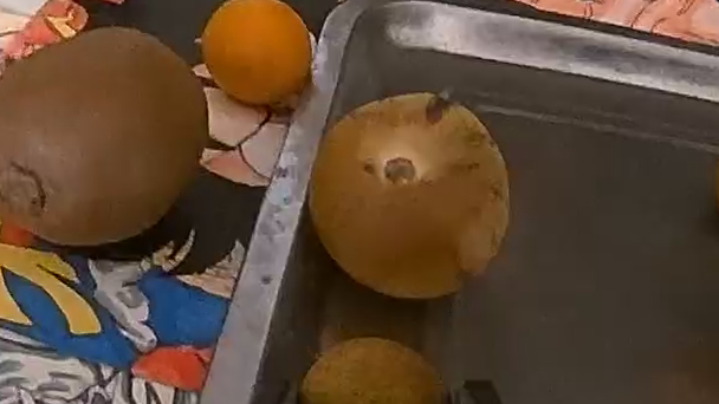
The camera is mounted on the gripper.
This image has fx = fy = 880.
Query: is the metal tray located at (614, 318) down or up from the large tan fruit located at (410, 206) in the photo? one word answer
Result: down
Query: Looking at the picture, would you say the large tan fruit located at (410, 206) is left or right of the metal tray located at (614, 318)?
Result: left
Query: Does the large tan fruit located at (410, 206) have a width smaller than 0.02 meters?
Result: no
